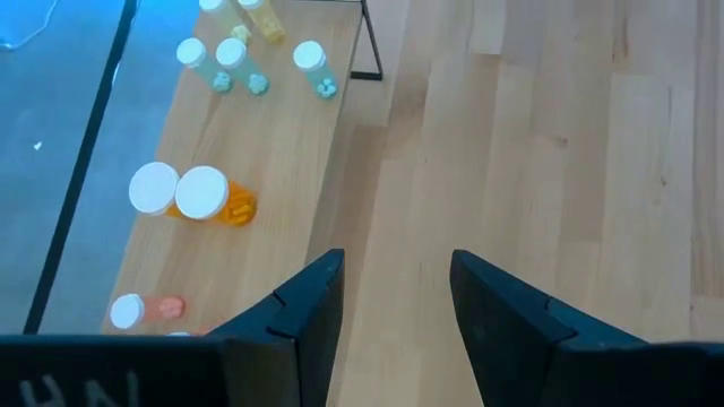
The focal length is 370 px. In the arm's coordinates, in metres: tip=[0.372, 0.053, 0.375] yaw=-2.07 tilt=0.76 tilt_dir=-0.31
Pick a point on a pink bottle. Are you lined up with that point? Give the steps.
Pink bottle: pixel (145, 308)
Going straight down, the gripper lands at: (429, 338)
Gap right in the picture ≈ -0.233 m
Gap up in the picture ≈ 0.016 m
Picture right, in the arm's axes = (cos(yaw), sin(yaw)) = (cos(-2.07), sin(-2.07)) = (-0.479, -0.878)
Picture up, in the arm's axes = (-sin(yaw), cos(yaw)) = (0.878, -0.479)
Move = gap right × picture right + gap up × picture up = -0.233 × (-0.479, -0.878) + 0.016 × (0.878, -0.479) = (0.126, 0.197) m
New position = tip + move = (0.372, 0.053) + (0.126, 0.197) = (0.498, 0.250) m
Length of the move = √(0.126² + 0.197²) = 0.234 m
Lined up (within 0.02 m)? 0.234 ≥ 0.02, so no
